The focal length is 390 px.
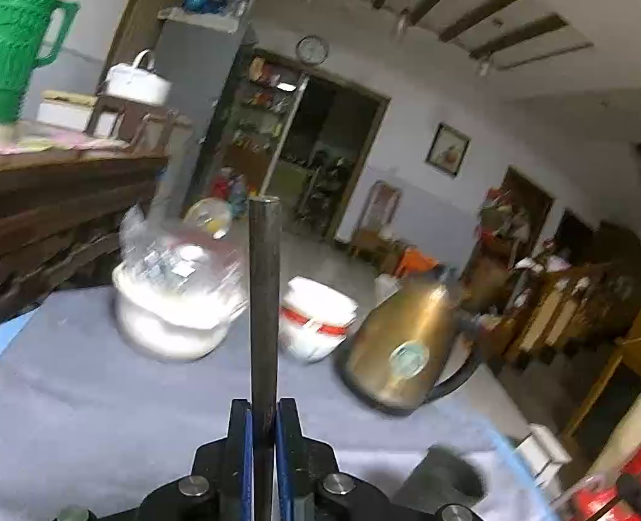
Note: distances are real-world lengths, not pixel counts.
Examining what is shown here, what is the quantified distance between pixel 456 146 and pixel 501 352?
8.828ft

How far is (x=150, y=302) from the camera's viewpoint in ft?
1.359

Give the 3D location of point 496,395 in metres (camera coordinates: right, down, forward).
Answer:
(1.348, 0.941, 2.547)

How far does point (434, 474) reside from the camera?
0.994 ft

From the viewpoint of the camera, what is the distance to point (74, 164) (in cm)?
44.2

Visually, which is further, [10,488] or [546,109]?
[546,109]

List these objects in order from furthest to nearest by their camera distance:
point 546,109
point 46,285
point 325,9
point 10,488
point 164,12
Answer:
point 546,109, point 325,9, point 164,12, point 46,285, point 10,488

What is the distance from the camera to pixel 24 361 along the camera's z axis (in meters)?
0.317

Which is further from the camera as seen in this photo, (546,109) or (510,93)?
(546,109)

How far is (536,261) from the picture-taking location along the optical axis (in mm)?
2901

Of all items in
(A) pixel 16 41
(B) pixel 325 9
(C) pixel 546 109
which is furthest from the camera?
(C) pixel 546 109

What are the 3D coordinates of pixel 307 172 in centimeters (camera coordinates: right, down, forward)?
(-14.1, -114.5, 496.7)

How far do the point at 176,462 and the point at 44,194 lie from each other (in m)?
0.371

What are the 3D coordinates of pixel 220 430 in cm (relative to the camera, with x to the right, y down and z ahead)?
(-10.5, 18.5, 38.0)

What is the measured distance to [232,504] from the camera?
70 millimetres

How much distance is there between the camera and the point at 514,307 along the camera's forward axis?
10.055 feet

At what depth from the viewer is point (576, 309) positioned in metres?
2.933

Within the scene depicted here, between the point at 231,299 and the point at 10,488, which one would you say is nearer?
the point at 10,488

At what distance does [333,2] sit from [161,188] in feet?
9.859

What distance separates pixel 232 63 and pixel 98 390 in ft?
8.923

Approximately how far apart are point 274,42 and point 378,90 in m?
1.358

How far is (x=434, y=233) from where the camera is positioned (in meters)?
4.838

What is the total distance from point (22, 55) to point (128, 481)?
54.5cm
